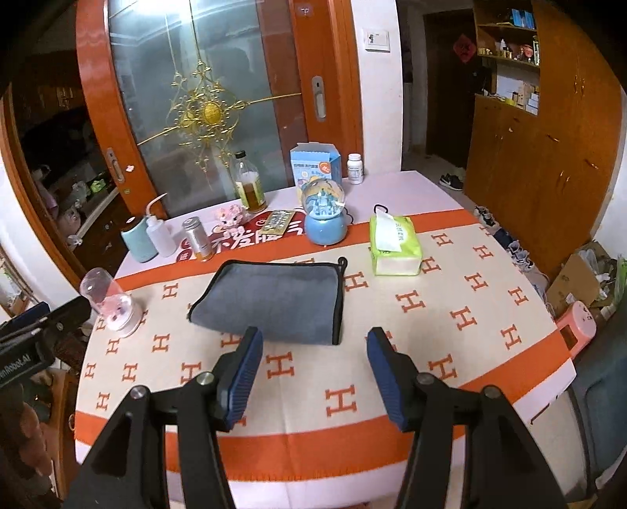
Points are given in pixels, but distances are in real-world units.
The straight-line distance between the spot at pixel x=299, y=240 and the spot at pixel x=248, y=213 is 7.6 in.
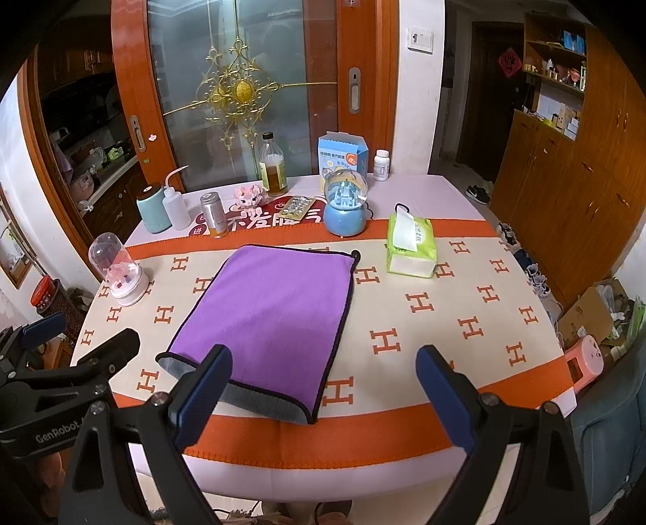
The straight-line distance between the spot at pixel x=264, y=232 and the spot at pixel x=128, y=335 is 20.0 in.
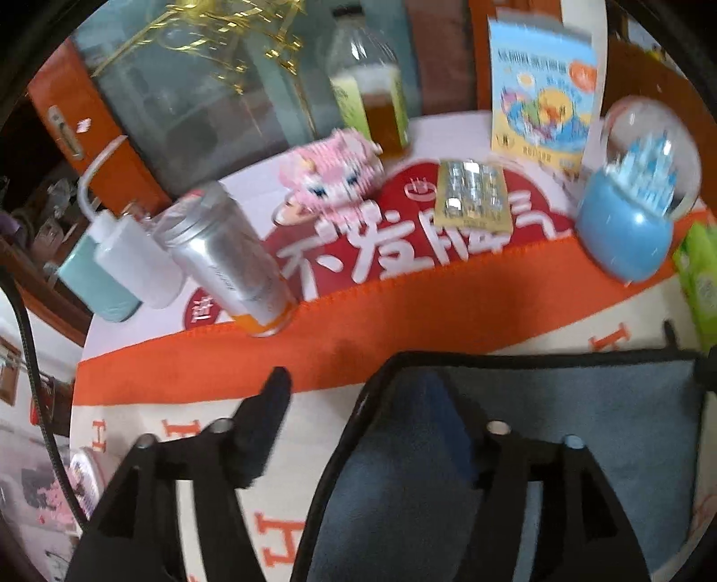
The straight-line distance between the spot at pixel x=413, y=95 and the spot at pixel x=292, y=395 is 19.6 in.
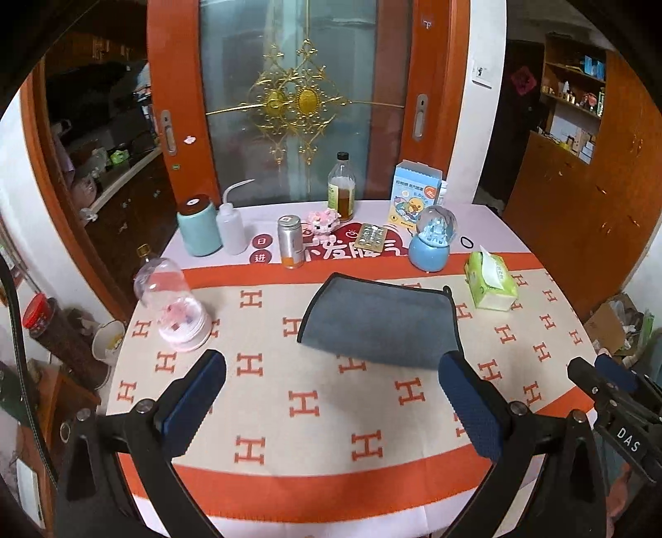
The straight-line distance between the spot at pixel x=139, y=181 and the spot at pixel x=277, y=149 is 52.5 in.
